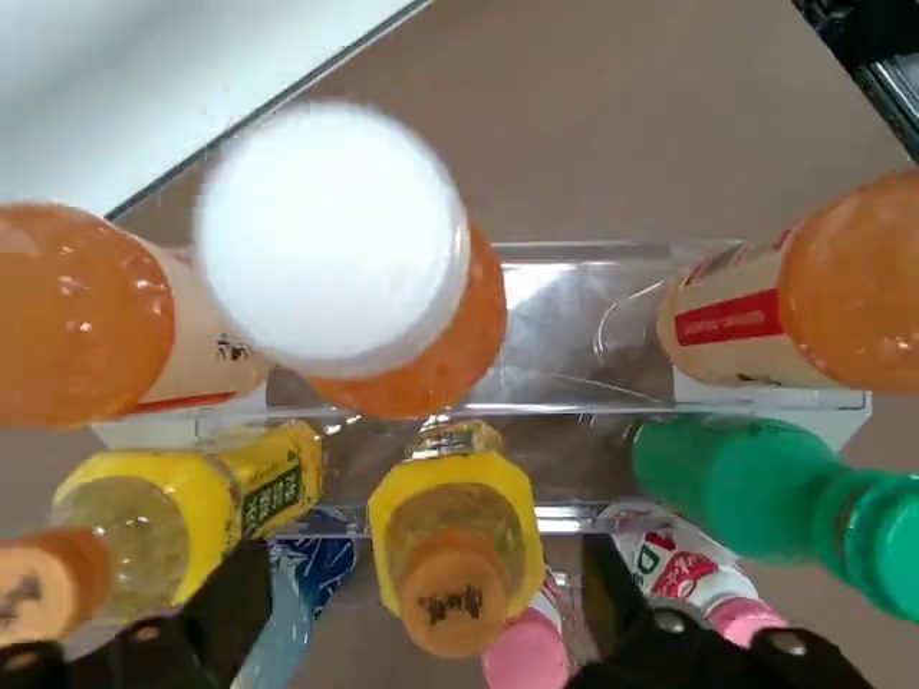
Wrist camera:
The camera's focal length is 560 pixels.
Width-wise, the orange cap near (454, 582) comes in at 1 inch.
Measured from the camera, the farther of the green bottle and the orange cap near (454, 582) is the green bottle.
